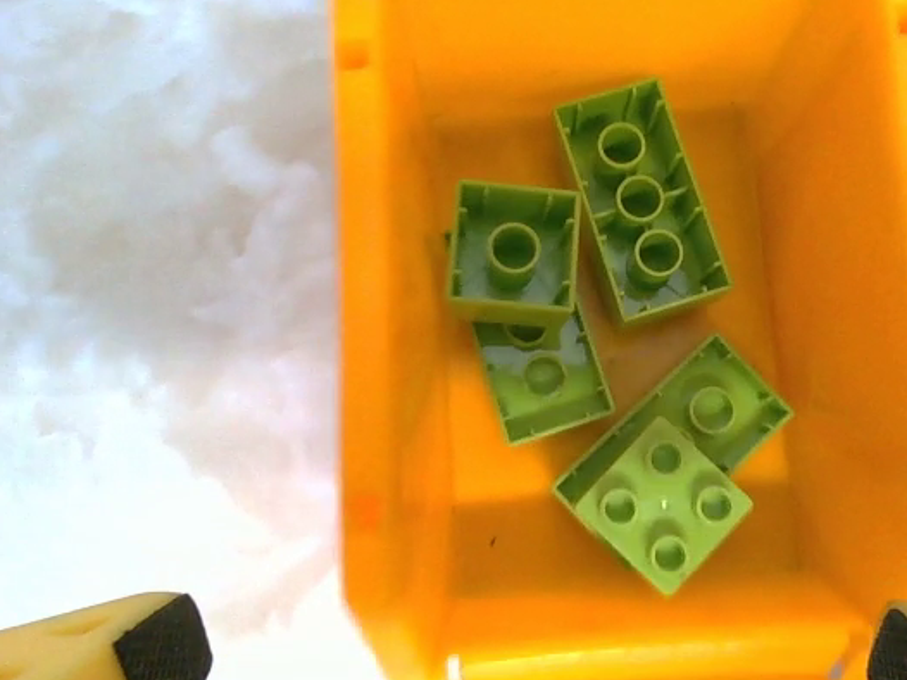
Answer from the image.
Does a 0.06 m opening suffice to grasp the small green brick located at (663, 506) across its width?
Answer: Yes.
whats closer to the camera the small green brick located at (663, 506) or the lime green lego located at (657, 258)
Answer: The small green brick.
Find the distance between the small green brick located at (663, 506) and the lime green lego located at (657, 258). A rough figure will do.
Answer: 7 cm.
